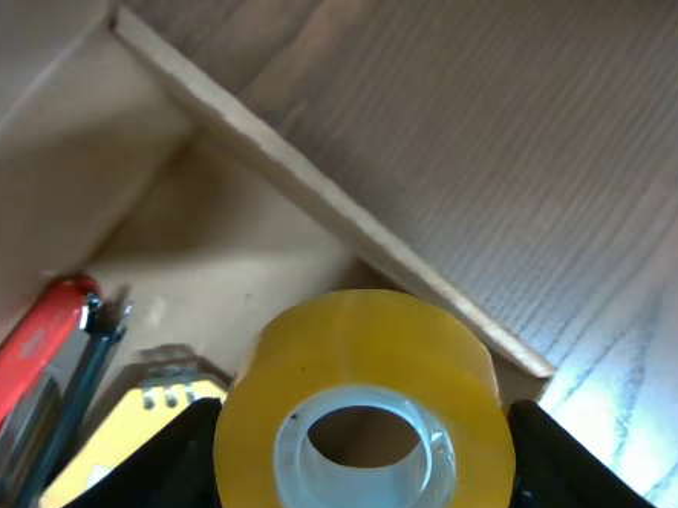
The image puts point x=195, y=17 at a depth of 21 cm.
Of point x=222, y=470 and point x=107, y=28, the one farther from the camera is point x=107, y=28.
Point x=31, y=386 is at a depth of 18 cm.
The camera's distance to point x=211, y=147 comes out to 21 cm.
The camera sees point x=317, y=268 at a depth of 21 cm.
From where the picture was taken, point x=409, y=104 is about 21 cm away.
